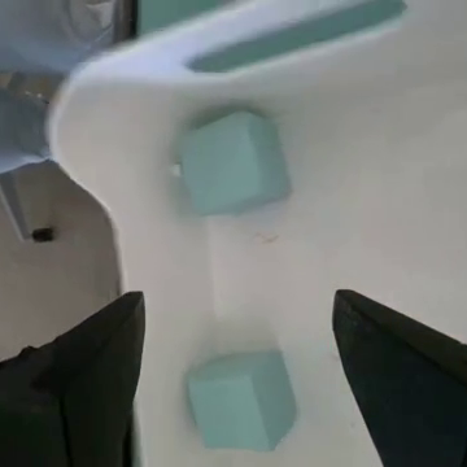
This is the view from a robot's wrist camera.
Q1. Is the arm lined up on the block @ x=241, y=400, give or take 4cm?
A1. No.

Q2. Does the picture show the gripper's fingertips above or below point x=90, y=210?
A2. The gripper's fingertips appear below point x=90, y=210 in the picture.

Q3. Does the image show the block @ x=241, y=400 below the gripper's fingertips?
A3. Yes.

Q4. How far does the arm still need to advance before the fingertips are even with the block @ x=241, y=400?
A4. 1.3in or so.

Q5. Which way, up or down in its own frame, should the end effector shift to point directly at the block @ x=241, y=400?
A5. You'd move down.

